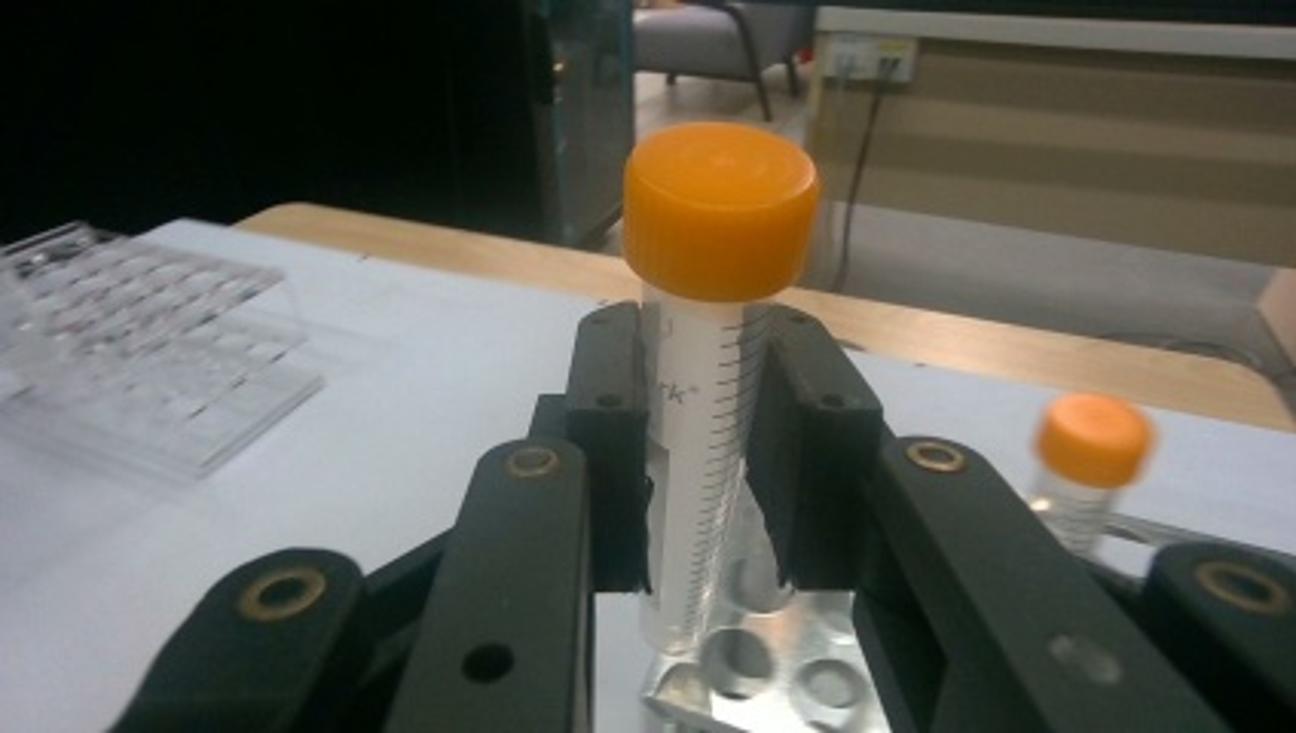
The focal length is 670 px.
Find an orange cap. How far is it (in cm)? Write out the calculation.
Position in the image: (722, 181)
Opposite edges: (625, 212), (814, 212)
Size in the image = 814 - 625 = 189 px
True size: about 2.0 cm
Distance = focal length * true size / size in the image = 670 * 2.0 / 189 = 7.1 cm
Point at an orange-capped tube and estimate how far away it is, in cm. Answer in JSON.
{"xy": [1095, 432], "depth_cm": 13.9}
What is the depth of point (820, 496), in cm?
7.9
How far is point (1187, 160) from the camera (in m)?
1.20
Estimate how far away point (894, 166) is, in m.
1.40
